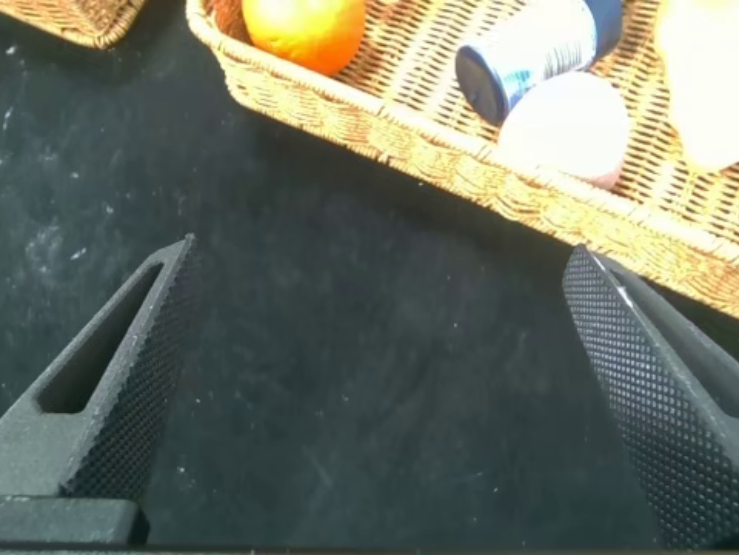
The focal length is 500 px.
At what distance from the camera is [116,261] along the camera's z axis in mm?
320

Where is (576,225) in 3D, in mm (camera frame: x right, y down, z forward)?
(113, -28, 278)

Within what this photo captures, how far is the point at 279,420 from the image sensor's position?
0.29 metres

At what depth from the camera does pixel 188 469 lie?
28.8 cm

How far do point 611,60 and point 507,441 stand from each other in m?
0.24

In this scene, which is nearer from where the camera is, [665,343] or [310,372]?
[665,343]

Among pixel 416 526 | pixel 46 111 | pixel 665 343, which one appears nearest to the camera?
pixel 665 343

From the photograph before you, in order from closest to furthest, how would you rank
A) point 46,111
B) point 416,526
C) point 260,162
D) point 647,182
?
point 416,526 → point 647,182 → point 260,162 → point 46,111

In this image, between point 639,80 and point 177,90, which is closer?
point 639,80

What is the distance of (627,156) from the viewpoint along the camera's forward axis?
0.30m

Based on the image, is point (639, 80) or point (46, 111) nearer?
point (639, 80)

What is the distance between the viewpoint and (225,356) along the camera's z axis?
0.30 meters

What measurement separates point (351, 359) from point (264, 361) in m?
0.05

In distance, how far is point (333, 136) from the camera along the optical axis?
318 millimetres

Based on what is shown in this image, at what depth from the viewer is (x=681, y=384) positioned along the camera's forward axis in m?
0.10

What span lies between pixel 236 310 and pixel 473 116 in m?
0.19

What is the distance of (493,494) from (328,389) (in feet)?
0.35

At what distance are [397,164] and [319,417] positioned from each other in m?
0.16

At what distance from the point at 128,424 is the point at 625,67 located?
34.3 cm

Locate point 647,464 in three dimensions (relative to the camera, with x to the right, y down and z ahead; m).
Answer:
(0.057, 0.038, 0.104)

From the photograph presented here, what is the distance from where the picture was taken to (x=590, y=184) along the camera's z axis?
0.26 meters

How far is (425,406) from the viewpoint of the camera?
0.28 metres

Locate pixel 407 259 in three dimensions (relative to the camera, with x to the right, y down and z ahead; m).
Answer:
(0.022, -0.011, 0.305)
